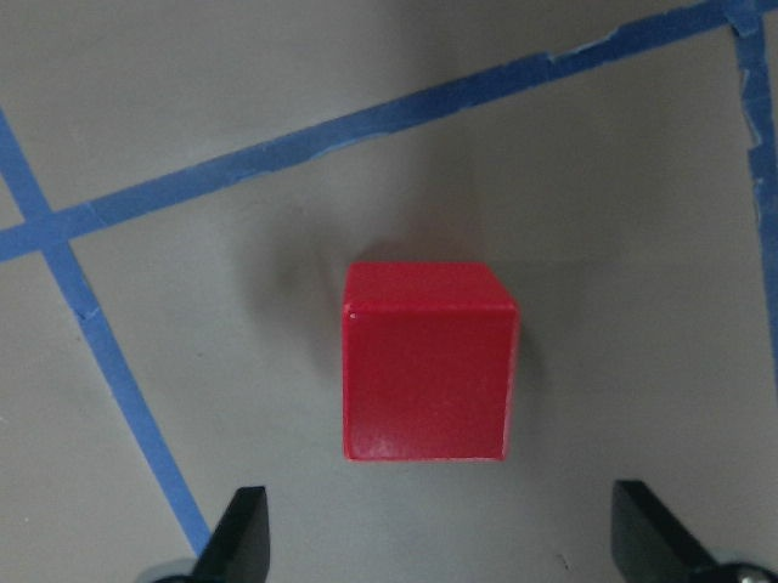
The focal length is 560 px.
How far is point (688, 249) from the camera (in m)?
0.20
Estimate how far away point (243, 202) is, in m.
0.19
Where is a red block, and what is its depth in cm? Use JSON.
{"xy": [430, 328], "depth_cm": 15.4}
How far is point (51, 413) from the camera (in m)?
0.21
